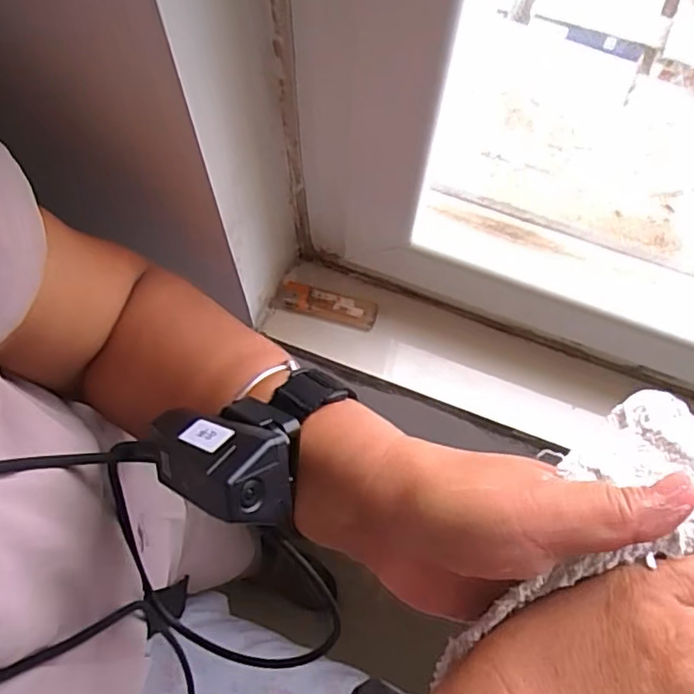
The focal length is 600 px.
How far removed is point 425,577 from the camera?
0.767 feet

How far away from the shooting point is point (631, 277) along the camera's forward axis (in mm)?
491

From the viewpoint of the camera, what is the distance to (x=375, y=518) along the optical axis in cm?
23.3

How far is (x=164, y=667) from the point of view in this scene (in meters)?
0.74

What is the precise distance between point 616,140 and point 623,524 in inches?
20.53

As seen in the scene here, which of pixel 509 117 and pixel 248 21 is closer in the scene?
pixel 248 21

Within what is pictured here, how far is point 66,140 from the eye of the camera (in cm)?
35.1

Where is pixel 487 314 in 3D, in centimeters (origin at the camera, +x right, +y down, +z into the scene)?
(11.5, -2.7, 49.4)

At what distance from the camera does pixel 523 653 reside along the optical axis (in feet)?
0.71

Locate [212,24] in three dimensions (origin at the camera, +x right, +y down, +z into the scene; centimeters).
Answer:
(-7.2, -17.3, 32.3)

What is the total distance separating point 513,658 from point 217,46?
0.33m

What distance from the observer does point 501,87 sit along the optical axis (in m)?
0.61

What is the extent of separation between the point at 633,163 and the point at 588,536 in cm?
51.4

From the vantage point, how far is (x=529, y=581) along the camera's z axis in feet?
0.72

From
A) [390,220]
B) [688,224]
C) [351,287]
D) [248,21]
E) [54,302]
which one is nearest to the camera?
[54,302]

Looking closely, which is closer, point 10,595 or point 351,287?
point 10,595

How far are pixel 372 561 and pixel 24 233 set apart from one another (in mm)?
192

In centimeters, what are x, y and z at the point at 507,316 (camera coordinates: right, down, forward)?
(12.9, -2.5, 48.3)

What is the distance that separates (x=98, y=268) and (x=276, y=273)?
0.22m

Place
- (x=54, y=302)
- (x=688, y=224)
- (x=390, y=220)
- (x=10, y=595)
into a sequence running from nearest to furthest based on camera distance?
(x=10, y=595)
(x=54, y=302)
(x=390, y=220)
(x=688, y=224)

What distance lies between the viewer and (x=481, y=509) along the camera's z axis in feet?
0.69

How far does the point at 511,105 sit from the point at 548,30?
0.317 ft

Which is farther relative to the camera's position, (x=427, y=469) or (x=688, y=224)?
(x=688, y=224)
